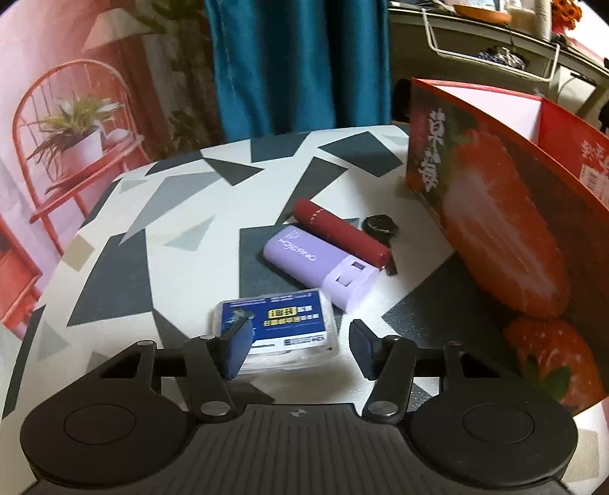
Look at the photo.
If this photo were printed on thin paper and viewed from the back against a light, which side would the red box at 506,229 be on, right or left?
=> left
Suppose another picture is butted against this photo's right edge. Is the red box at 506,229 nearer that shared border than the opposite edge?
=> yes
